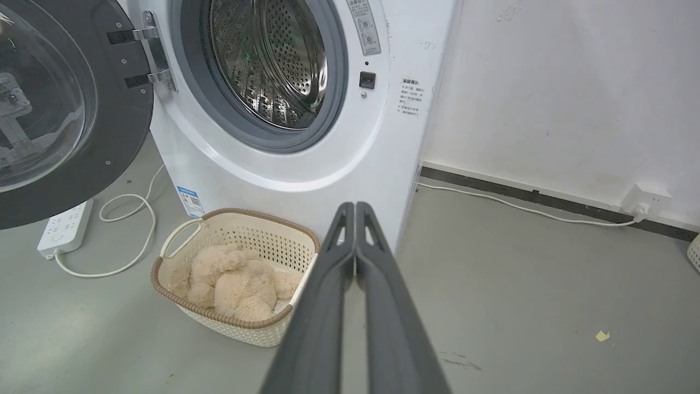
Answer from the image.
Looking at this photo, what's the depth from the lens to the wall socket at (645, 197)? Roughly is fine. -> 77 cm.
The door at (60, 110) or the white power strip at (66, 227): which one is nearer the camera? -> The door.
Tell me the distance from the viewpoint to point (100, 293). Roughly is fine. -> 62 cm.
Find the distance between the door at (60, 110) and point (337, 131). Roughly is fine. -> 45 cm.
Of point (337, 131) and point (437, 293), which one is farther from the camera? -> Point (437, 293).
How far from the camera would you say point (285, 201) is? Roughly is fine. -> 59 cm.
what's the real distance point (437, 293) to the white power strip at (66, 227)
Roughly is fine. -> 105 cm.
